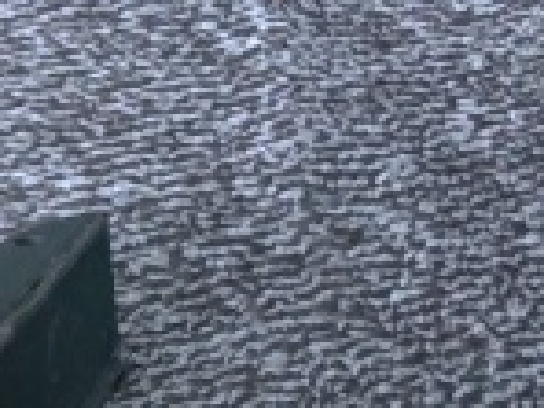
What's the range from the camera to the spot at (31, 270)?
78 mm

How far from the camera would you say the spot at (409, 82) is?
103 mm

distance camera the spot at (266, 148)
100 mm

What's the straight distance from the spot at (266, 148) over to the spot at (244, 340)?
24 mm

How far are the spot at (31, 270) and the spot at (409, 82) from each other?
52 mm

